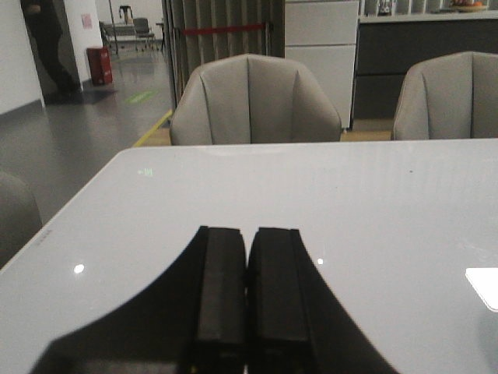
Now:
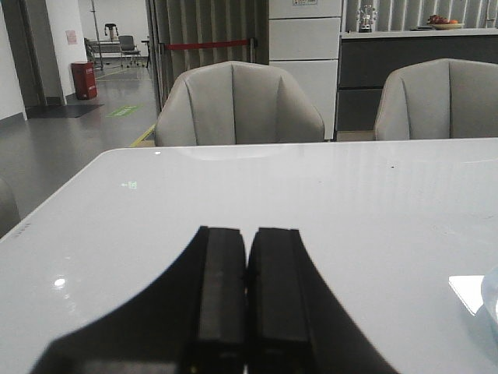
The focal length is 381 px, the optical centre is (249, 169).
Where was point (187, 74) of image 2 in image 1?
[202, 68]
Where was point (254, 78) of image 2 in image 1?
[270, 72]
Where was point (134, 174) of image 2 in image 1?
[150, 176]
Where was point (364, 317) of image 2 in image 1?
[380, 341]
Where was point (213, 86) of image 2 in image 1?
[228, 80]
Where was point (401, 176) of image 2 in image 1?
[419, 181]
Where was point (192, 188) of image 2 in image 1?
[208, 192]
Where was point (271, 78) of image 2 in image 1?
[287, 72]
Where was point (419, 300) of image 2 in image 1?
[436, 323]
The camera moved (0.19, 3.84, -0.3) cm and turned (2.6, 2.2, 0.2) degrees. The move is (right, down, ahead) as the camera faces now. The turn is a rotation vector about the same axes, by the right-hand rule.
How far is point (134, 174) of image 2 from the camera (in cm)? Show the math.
Match in image 1: (150, 176)
Lens distortion: small
Corrected for the turn = (150, 176) rotated by (-2.6, -2.2, -0.2) degrees = (134, 194)
Shift in y = 194 - 174 = 20 px
Pixels from centre = 194 - 169 = 25 px
Depth = (focal length * move down - pixels from centre * move ahead) / shift = (381 * 3.84 - 25 * (-0.3)) / 20 = (1463.04 - (-7.5)) / 20 = 1470.54 / 20 = 73.5 cm
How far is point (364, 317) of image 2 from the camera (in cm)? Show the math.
Match in image 1: (380, 341)
Lens distortion: small
Corrected for the turn = (380, 341) rotated by (-2.6, -2.2, -0.2) degrees = (367, 359)
Shift in y = 359 - 317 = 42 px
Pixels from centre = 359 - 169 = 190 px
Depth = (focal length * move down - pixels from centre * move ahead) / shift = (381 * 3.84 - 190 * (-0.3)) / 42 = (1463.04 - (-57)) / 42 = 1520.04 / 42 = 36.2 cm
